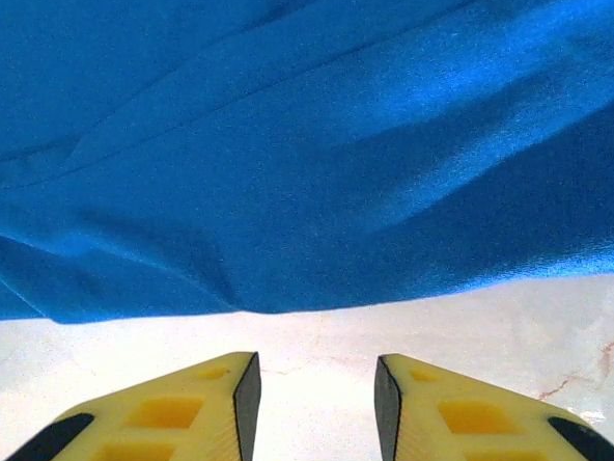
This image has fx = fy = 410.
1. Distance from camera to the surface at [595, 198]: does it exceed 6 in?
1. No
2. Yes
1
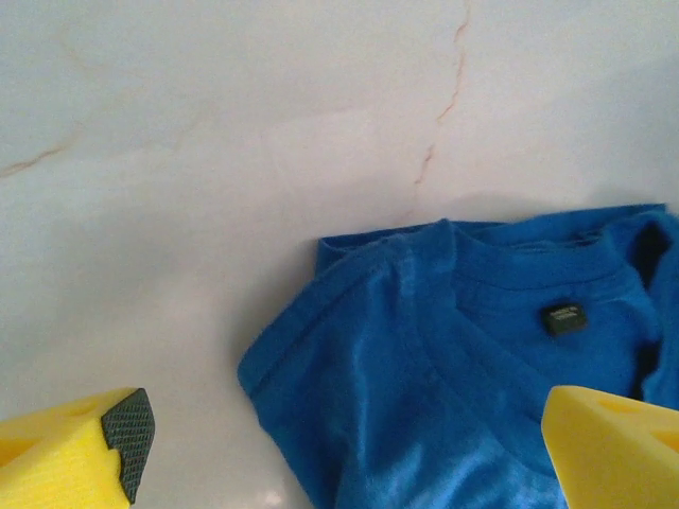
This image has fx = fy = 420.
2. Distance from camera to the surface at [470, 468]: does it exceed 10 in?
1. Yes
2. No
2
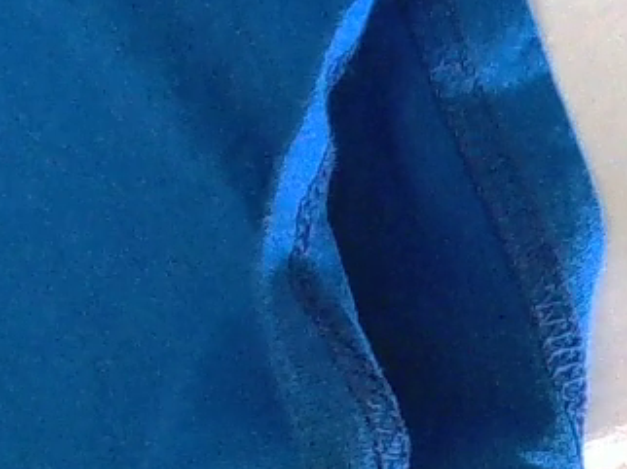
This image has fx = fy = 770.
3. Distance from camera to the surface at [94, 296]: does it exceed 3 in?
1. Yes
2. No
1
